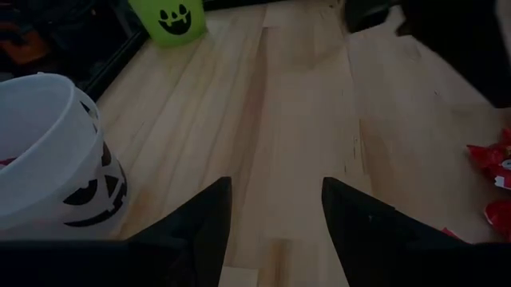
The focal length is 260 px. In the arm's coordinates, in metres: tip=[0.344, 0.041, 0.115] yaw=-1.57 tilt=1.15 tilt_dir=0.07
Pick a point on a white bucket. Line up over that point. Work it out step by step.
White bucket: at (48, 151)
Spot straight below the gripper: (297, 282)
Error right in the picture ≈ -0.152 m
Error up in the picture ≈ 0.054 m
Picture right, in the arm's axes = (cos(yaw), sin(yaw)) = (cos(-1.57), sin(-1.57)) = (0.001, -1.000)
Picture up, in the arm's axes = (-sin(yaw), cos(yaw)) = (1.000, 0.001)
Move = error right × picture right + error up × picture up = -0.152 × (0.001, -1.000) + 0.054 × (1.000, 0.001) = (0.054, 0.152) m
Target = tip + move = (0.344, 0.041) + (0.054, 0.152) = (0.398, 0.193) m
Distance to move = √(0.054² + 0.152²) = 0.161 m
Lined up before moving (within 0.02 m)? 0.161 ≥ 0.02, so no
